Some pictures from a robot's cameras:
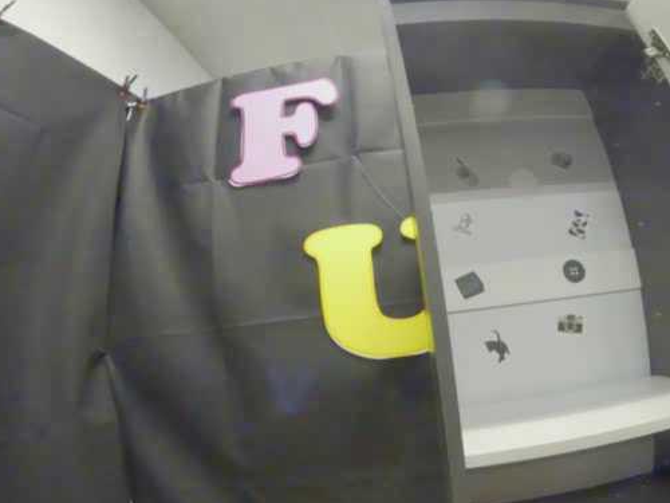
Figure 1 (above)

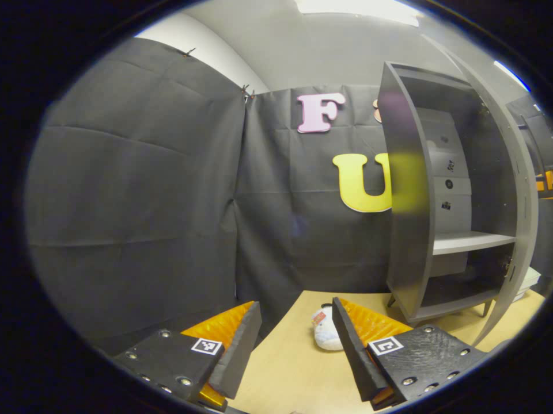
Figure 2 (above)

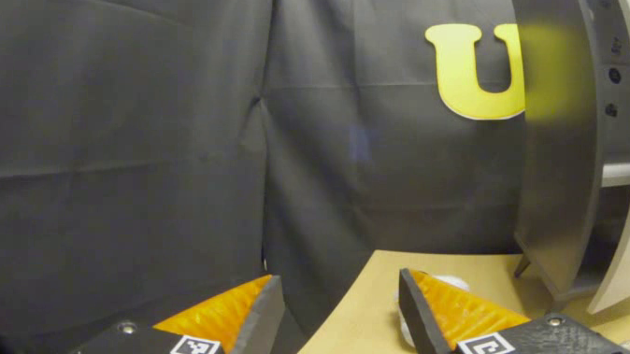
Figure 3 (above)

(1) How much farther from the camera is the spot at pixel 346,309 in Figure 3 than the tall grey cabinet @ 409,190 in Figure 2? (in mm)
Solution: 185 millimeters.
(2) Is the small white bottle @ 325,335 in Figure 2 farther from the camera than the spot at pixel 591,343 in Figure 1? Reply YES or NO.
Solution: NO.
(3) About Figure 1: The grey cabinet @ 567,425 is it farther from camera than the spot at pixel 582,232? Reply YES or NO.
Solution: NO.
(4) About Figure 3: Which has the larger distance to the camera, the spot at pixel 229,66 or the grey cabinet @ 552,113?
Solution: The spot at pixel 229,66.
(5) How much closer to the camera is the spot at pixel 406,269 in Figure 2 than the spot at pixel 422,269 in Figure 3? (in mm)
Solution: 375 millimeters.
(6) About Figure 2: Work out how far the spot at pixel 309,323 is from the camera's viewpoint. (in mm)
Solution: ~561 millimeters.
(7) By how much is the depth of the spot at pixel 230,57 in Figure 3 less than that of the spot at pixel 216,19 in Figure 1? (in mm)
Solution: 1559 millimeters.
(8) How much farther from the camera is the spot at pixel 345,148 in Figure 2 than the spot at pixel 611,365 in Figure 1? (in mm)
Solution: 328 millimeters.
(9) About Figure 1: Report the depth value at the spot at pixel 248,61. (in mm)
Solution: ~2907 millimeters.
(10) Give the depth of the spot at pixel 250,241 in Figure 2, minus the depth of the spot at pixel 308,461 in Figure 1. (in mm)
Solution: 171 millimeters.
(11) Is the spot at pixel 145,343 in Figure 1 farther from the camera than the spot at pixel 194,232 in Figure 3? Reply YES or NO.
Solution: YES.
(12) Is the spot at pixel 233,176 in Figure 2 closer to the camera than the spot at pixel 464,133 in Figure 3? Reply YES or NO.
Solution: NO.
